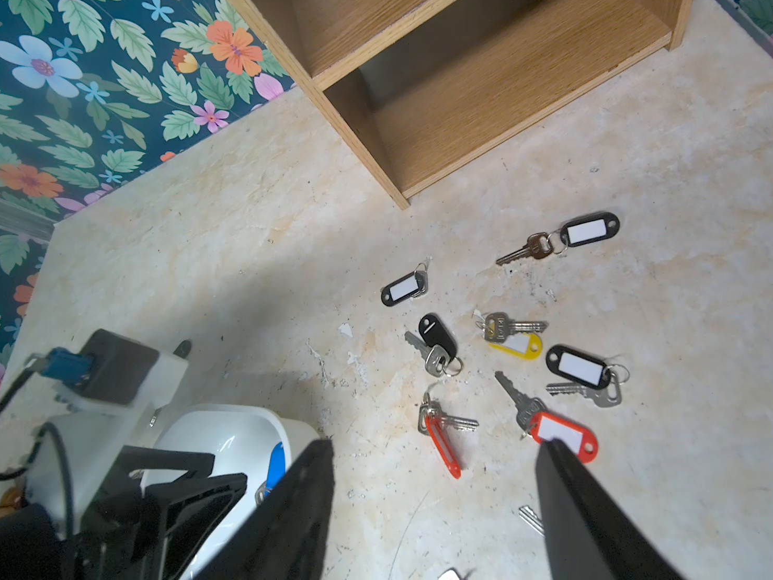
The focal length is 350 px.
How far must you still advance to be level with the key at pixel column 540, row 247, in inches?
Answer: 9.1 inches.
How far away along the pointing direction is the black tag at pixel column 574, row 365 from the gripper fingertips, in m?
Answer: 0.151 metres.
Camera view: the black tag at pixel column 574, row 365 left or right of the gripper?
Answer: Right.
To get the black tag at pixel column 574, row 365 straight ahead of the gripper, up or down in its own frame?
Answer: Down.
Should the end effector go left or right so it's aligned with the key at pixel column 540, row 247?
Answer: Right.
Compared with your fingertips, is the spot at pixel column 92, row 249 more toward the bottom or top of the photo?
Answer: Top.
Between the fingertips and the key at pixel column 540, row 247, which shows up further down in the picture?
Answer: The fingertips.
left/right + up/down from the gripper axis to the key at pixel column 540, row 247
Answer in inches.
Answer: 4.1 inches right / 1.9 inches down.
